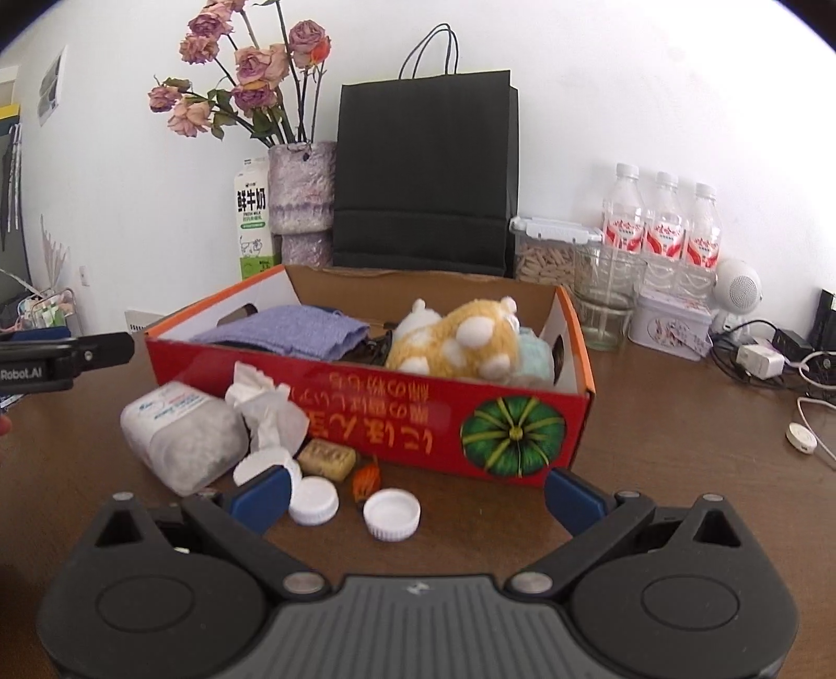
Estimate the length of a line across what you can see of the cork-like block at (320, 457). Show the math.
Physical size ≈ 3.5 cm
Edges: (300, 451), (353, 468)
Size in the image = √((353 − 300)² + (468 − 451)²) = 56 px
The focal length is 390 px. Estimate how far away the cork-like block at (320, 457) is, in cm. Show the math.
Depth = focal length × physical size / size in the image = 390 × 3.5 / 56 = 24.4 cm
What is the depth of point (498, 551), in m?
0.188
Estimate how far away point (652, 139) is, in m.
0.412
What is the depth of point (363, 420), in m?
0.233
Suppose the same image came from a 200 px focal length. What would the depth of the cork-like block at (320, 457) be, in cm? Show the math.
Depth = focal length × physical size / size in the image = 200 × 3.5 / 56 = 12.5 cm
